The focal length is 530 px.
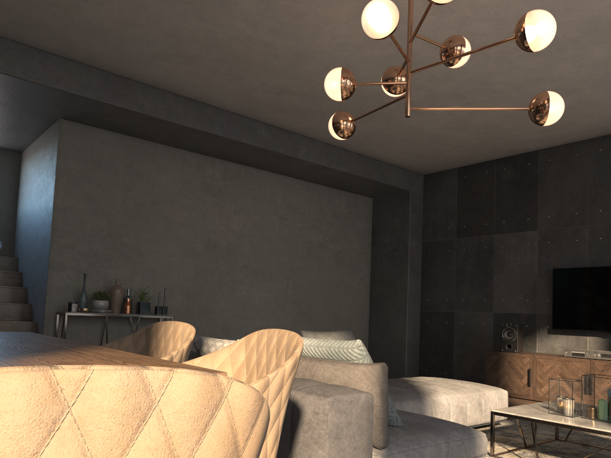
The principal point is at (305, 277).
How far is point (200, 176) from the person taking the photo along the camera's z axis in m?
6.30

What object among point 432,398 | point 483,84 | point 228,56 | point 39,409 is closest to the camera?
point 39,409

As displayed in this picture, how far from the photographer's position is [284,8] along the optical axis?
12.3 feet

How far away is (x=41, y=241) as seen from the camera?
215 inches

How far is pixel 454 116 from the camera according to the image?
5603 mm

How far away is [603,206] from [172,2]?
4950mm

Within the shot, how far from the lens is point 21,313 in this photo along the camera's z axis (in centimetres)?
549

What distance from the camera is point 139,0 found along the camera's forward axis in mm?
3738

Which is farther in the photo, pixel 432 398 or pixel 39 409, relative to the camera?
pixel 432 398

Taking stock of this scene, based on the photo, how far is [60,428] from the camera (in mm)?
366

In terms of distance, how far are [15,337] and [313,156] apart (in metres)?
5.16

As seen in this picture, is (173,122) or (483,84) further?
(173,122)

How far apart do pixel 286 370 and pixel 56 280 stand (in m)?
4.63

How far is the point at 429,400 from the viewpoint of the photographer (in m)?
3.74

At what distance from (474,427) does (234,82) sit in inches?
149

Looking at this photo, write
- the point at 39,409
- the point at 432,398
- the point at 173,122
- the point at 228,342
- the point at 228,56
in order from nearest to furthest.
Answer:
the point at 39,409 < the point at 228,342 < the point at 432,398 < the point at 228,56 < the point at 173,122

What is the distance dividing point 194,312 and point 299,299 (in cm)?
161

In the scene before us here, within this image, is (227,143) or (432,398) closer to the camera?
(432,398)

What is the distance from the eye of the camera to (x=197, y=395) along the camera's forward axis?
1.40ft

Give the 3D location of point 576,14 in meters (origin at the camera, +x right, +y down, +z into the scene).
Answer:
(1.90, -1.84, 3.68)

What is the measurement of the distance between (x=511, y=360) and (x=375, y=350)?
2315 mm

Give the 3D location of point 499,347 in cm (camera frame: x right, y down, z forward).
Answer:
(248, 90, 675)

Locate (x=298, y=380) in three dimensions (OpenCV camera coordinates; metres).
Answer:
(-0.03, 0.45, 2.28)
